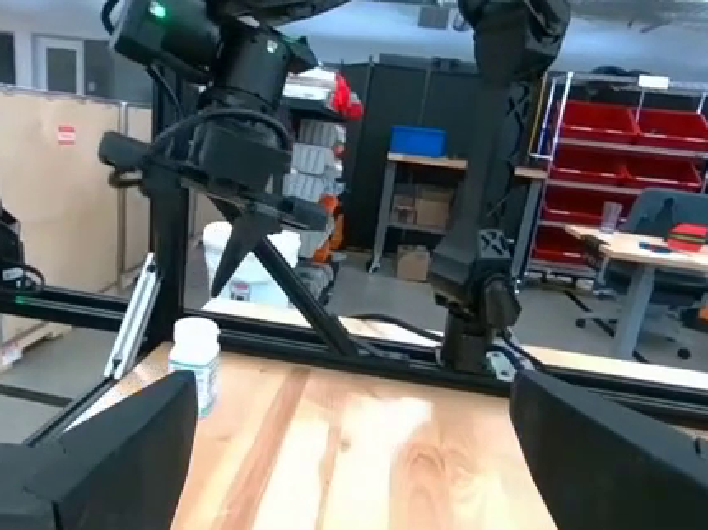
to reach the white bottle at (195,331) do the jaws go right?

No

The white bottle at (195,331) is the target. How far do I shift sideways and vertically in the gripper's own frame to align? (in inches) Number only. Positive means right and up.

[-4.2, -5.6]

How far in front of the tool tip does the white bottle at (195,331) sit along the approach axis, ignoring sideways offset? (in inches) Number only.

13.5

